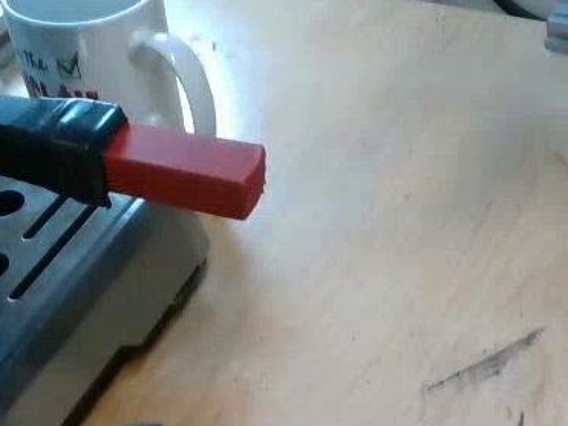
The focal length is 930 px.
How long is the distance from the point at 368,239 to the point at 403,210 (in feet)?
0.10

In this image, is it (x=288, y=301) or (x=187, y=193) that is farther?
(x=288, y=301)

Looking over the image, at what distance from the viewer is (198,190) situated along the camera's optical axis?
283 mm

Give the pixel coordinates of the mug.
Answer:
(88, 13)

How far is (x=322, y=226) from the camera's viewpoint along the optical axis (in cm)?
49.0

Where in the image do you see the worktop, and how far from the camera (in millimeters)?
[470,273], 455 millimeters

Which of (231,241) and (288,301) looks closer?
(288,301)

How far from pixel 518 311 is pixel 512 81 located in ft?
0.66

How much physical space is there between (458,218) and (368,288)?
0.07m

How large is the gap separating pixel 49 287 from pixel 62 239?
0.03 meters

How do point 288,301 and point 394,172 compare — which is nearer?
point 288,301

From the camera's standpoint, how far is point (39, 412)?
358mm

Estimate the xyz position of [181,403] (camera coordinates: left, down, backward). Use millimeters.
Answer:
(45, 83, -405)

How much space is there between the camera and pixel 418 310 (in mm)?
439

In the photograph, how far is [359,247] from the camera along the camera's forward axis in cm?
47.6

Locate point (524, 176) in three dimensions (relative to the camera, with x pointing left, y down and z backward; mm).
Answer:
(-134, -20, -512)

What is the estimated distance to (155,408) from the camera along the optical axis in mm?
405

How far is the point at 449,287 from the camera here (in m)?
0.45

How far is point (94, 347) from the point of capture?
38.4cm
